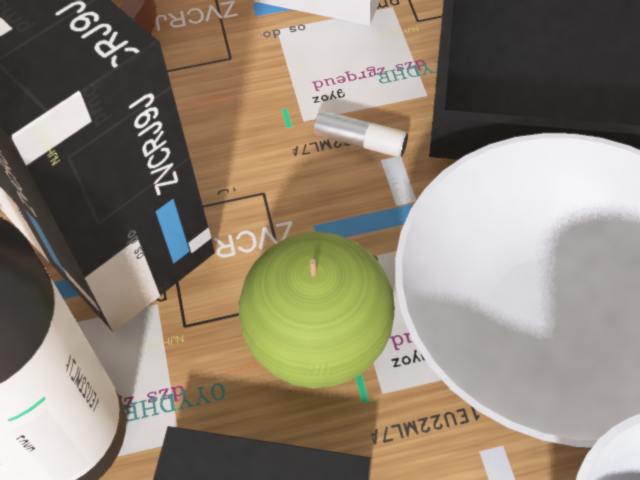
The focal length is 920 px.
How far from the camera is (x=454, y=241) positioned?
1.467 ft

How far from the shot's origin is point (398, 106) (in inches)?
20.37

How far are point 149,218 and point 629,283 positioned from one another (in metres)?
0.232

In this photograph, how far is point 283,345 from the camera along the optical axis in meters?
0.386

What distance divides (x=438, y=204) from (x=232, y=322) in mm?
115

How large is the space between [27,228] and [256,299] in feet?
0.440

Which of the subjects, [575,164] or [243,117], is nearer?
[575,164]

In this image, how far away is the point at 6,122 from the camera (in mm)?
322

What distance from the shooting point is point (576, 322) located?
438mm

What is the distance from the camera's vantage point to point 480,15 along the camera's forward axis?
0.548 metres

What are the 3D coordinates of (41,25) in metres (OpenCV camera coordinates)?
(-0.105, -0.081, 0.346)

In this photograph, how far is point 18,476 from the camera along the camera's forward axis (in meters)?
0.378

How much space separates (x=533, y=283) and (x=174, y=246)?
17.6cm

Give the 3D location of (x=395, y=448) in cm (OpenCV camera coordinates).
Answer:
(3.4, 9.4, 41.3)

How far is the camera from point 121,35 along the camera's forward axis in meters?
0.342

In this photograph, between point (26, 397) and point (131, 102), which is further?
point (131, 102)

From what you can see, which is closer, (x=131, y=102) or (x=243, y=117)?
(x=131, y=102)

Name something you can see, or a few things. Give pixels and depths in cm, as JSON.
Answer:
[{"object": "bowl", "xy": [531, 283], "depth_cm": 45.0}]
